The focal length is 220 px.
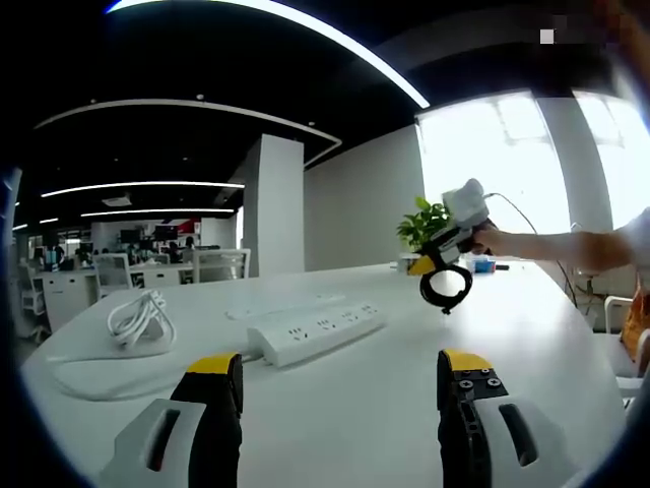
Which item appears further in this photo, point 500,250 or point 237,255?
point 237,255

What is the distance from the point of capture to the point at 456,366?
7.3 centimetres

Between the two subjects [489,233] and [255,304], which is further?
[255,304]

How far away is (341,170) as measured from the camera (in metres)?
3.16

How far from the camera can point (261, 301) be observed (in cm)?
52.3

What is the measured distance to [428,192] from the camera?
2296 mm

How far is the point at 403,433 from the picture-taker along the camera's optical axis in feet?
0.36

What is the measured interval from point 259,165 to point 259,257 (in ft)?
4.16

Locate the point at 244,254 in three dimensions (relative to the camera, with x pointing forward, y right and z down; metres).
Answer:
(1.535, -0.689, -0.014)

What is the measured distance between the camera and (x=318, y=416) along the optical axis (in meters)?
0.14

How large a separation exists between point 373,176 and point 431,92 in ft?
4.70

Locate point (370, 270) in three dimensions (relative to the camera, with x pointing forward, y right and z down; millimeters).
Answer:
(1144, 190, 77)

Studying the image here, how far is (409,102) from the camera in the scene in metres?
2.10

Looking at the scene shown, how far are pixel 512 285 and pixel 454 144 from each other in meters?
2.20

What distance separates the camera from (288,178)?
9.540 ft

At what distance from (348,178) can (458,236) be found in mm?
2965

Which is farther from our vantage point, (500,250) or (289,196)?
(289,196)

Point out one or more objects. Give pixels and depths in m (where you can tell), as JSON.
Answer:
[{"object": "strip", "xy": [315, 333], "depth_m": 0.255}, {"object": "coiled white cable", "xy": [140, 320]}]
